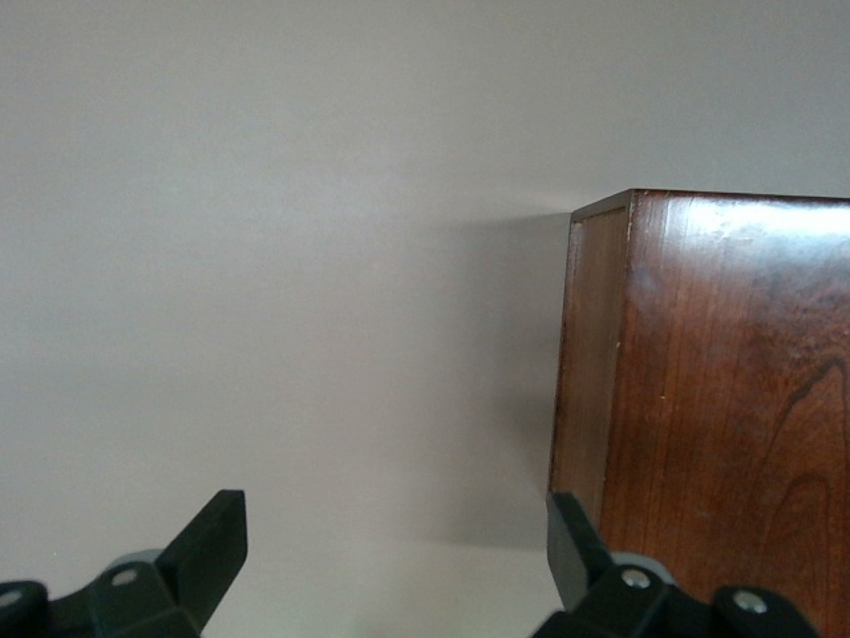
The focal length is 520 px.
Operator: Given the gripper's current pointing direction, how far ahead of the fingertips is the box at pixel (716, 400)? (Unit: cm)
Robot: It's 21.7 cm.
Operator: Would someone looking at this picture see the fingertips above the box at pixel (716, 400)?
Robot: No.
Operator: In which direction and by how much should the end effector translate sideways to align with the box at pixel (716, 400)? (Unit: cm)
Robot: Roughly 22.4 cm to the right.
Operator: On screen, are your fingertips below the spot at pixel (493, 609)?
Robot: No.
